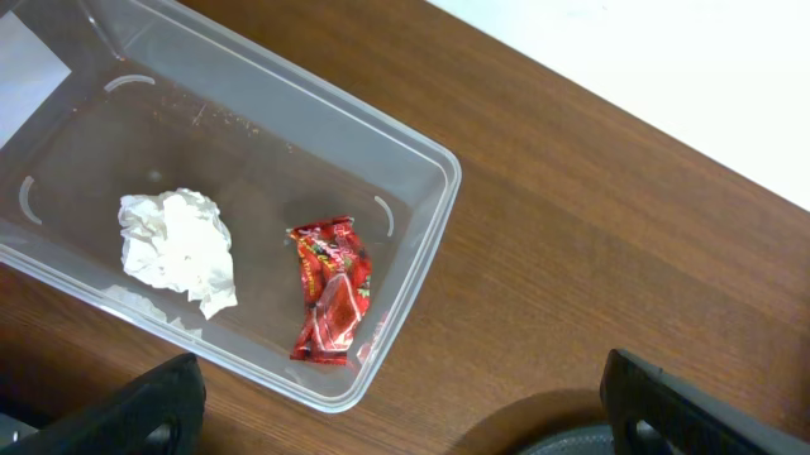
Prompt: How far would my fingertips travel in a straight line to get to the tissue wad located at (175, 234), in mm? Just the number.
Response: 247

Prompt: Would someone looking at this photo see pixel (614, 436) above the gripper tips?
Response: no

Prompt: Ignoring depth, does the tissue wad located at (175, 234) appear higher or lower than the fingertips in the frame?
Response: higher

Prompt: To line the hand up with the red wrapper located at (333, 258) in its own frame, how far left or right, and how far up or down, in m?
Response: 0.057 to the left; 0.090 down

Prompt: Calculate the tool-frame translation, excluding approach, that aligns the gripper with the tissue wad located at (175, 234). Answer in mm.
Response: 160 to the left; 56 down

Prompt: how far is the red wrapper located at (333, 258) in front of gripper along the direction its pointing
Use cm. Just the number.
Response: 20.8

